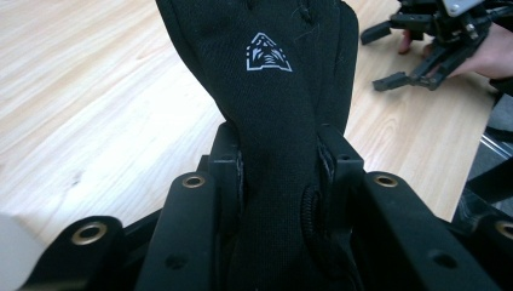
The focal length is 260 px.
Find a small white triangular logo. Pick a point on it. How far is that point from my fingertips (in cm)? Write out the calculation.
Where the fingertips would meet: at (280, 150), depth ≈ 11.2 cm
Small white triangular logo: at (266, 57), depth ≈ 9.6 cm
Ahead = object depth - fingertip depth = 9.6 - 11.2 = -1.6 cm
Right of the fingertips ≈ -0.6 cm
Down from the fingertips ≈ -3.4 cm
Distance = √(ahead² + right² + down²) = √((-1.6)² + (-0.6)² + (-3.4)²) = 3.8 cm
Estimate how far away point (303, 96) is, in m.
0.095
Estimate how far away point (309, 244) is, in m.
0.081
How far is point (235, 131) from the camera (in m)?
0.099
